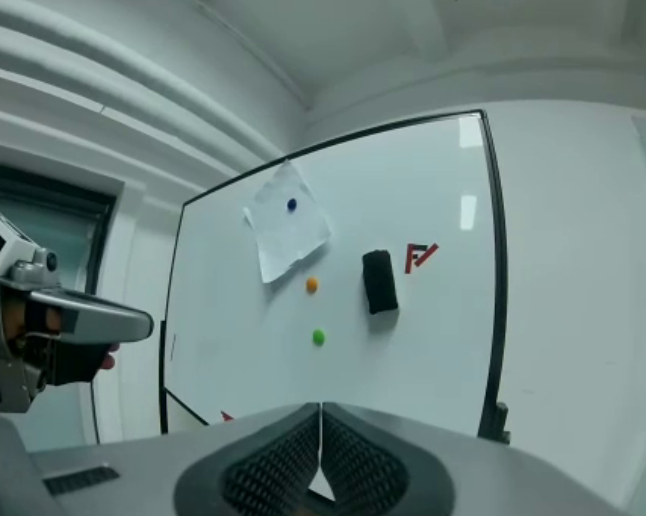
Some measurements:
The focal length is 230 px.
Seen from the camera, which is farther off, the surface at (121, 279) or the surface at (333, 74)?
The surface at (333, 74)
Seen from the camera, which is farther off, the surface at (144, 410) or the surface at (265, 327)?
The surface at (144, 410)
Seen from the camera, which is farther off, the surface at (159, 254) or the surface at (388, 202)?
The surface at (159, 254)
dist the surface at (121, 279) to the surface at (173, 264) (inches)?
11.2 inches
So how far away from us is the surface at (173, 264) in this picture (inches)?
37.9 inches
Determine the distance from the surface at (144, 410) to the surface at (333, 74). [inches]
116.4 inches
